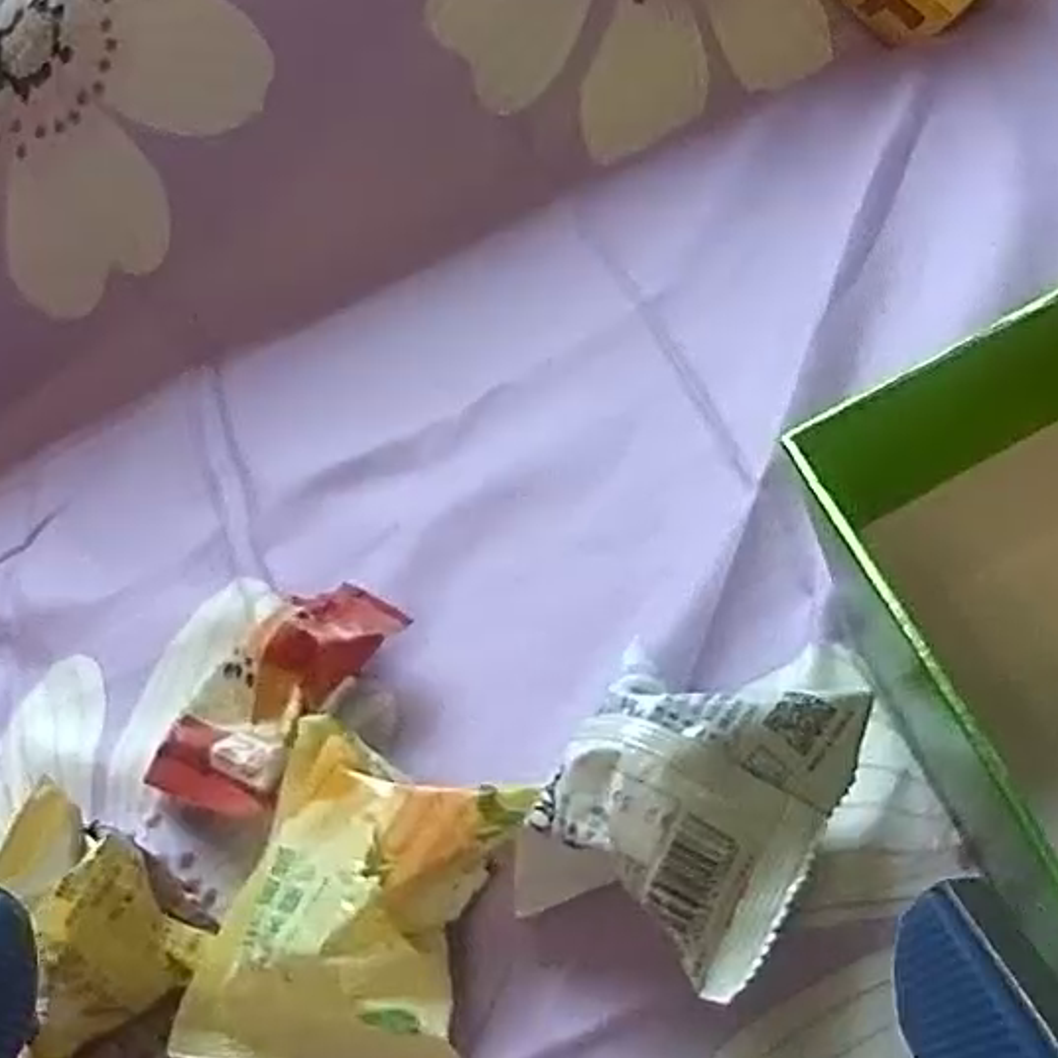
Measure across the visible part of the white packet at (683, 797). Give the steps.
True span ≈ 5.7 cm
Edges: (569, 742), (813, 859)
Span in pixels = √((813 - 569)² + (859 - 742)²) = 271 px
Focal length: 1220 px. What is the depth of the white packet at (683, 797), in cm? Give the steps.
Depth = focal length × true span / span in pixels = 1220 × 5.7 / 271 = 25.7 cm
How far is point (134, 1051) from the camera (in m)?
0.305
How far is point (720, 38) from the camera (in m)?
0.507
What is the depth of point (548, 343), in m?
0.428
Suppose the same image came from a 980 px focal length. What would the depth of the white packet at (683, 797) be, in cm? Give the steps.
Depth = focal length × true span / span in pixels = 980 × 5.7 / 271 = 20.6 cm
